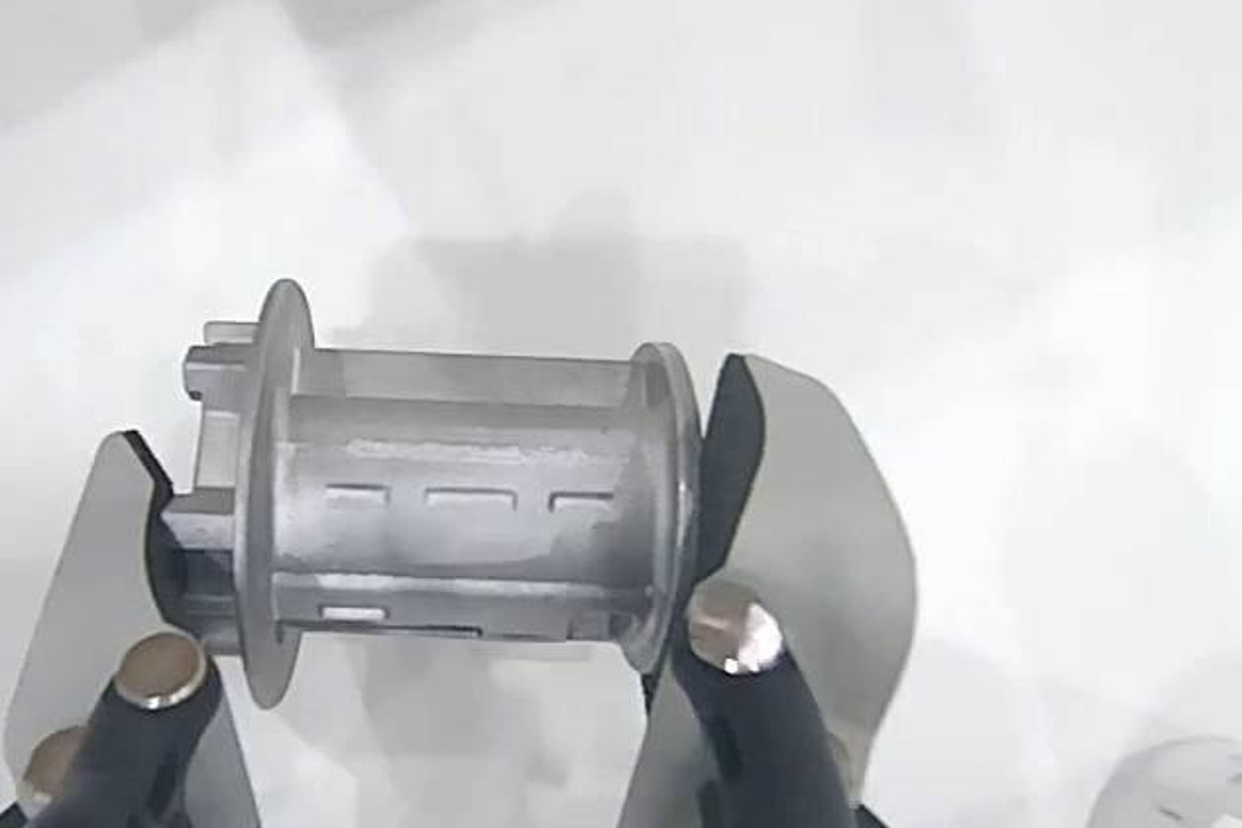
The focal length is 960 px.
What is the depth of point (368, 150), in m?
0.185
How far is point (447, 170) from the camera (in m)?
0.183
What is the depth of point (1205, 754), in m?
0.155
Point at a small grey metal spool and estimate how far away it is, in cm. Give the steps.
Location: (368, 492)
Edges: (193, 482), (690, 548)
Size in pixels = sqrt((690 - 193)^2 + (548 - 482)^2) = 501 px
True size: about 5.6 cm
Distance = focal length * true size / size in pixels = 960 * 5.6 / 501 = 10.7 cm
